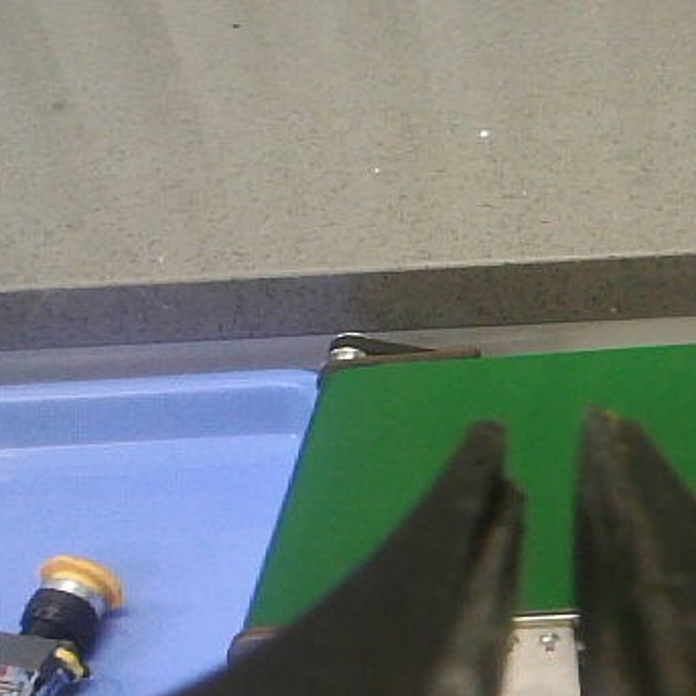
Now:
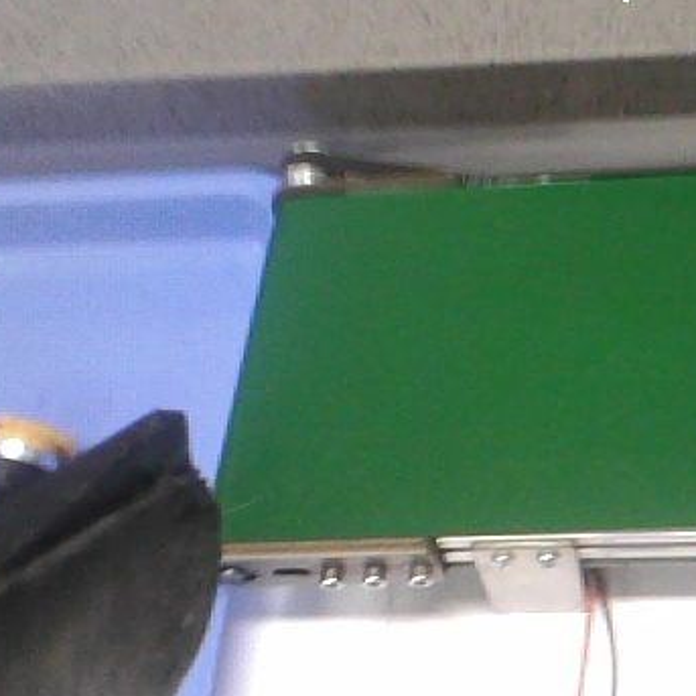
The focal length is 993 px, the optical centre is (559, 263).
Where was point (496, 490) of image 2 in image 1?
hidden
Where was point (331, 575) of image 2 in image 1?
hidden
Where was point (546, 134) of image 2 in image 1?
[551, 329]
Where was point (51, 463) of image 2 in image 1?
[98, 605]
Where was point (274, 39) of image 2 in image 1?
[330, 250]
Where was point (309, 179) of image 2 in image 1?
[351, 355]
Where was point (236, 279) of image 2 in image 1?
[274, 459]
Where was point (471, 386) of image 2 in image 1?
hidden
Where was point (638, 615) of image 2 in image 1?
out of view
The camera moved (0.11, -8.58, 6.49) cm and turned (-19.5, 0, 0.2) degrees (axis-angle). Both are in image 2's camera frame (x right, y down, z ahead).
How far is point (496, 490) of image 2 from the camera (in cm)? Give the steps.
Same point in image 1: hidden, so can't triangulate
Depth: about 32.7 cm
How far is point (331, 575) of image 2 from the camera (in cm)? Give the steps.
Same point in image 1: hidden, so can't triangulate
Depth: about 32.1 cm
